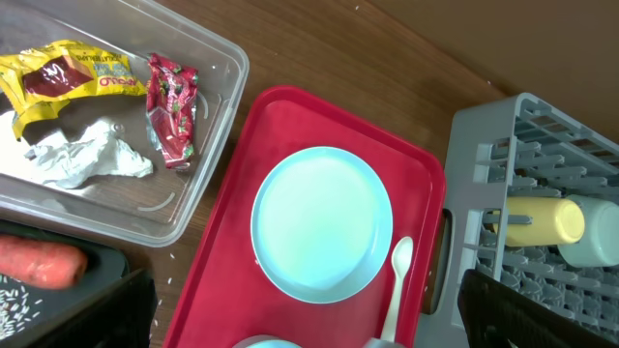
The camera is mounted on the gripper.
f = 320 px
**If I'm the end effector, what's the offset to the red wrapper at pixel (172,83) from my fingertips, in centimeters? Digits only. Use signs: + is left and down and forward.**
(14.4, -1.4, 26.7)

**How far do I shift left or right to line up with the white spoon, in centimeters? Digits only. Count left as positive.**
-12.6

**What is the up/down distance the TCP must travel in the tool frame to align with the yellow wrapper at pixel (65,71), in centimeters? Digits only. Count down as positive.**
-3.5

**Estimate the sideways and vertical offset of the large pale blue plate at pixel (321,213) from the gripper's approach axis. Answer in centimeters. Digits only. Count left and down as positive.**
(-1.5, 14.4)

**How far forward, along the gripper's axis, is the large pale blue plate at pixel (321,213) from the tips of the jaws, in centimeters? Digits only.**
26.2

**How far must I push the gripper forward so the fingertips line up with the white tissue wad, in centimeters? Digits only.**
20.6

